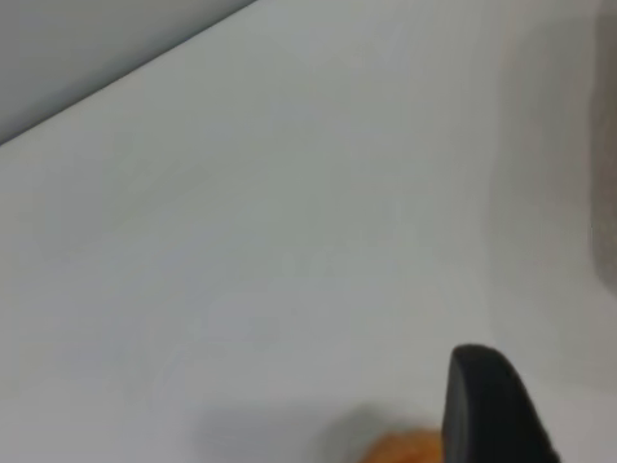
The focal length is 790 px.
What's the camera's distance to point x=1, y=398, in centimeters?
It's roughly 42.9cm from the lens.

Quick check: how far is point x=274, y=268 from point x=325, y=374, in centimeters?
My estimate is 6.6cm.

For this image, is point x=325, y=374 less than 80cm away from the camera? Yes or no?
yes

